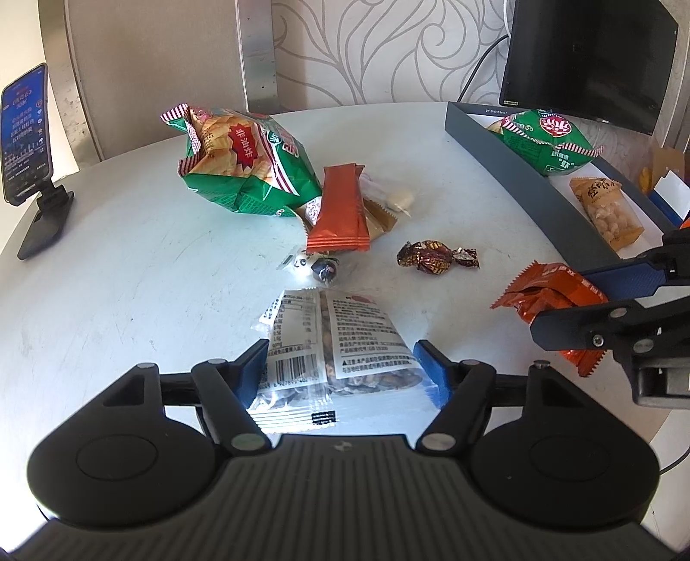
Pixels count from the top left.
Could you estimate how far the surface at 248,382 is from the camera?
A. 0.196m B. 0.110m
B
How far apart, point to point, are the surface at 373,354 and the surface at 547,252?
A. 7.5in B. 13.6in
A
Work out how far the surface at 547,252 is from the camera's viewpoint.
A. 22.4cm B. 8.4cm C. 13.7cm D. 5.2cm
A
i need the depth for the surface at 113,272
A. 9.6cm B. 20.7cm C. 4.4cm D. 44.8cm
B
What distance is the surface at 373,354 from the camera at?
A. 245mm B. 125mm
B
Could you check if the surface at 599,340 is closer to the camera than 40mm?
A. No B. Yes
A
